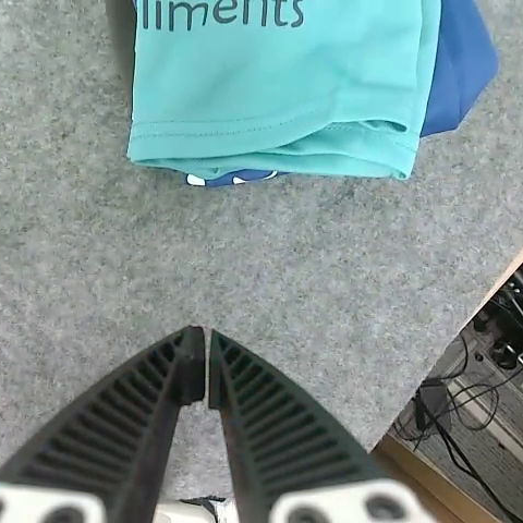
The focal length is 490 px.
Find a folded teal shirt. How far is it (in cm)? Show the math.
Pixel: (281, 87)
Opposite edges: (134, 89), (428, 89)
Span in the image = 428 - 134 = 294 px
Physical span ≈ 13.3 cm
Distance = focal length · physical span / span in the image = 490 · 13.3 / 294 = 22.2 cm
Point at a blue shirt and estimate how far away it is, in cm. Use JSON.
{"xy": [462, 53], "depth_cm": 21.6}
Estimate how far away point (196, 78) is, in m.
0.225
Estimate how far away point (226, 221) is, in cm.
27.9
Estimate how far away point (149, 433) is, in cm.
9.5
